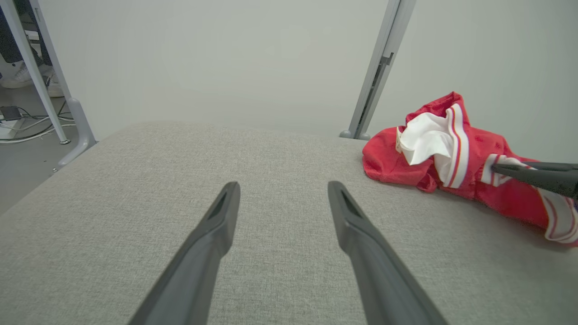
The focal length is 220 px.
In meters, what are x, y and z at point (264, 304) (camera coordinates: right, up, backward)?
(-0.020, -0.105, -0.174)

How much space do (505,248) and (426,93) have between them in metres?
0.612

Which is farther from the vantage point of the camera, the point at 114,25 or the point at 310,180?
the point at 114,25

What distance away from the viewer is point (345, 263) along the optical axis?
208mm

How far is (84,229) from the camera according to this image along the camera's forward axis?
20.9cm

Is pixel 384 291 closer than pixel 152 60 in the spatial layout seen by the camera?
Yes

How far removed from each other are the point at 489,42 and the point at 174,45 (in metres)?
0.926

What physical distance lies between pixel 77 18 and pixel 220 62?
1.386ft

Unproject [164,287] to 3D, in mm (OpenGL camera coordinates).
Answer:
(-33, -30, -57)

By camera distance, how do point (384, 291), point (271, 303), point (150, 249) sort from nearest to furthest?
point (384, 291), point (271, 303), point (150, 249)

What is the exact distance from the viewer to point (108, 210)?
0.760ft

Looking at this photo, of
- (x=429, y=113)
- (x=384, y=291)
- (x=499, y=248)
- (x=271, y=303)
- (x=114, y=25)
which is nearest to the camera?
(x=384, y=291)

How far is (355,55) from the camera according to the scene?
65.3cm

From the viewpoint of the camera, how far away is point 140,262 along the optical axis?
0.623ft

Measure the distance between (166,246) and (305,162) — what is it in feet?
0.708

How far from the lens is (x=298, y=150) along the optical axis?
1.239ft

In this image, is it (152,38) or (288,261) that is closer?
(288,261)

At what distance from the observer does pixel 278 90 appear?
0.720 m

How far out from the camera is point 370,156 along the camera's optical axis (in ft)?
1.089

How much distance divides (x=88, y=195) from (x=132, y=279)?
0.137m

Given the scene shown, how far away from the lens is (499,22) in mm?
584

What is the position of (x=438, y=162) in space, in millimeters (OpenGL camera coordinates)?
(197, 14, -289)

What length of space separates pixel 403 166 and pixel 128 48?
2.682 ft
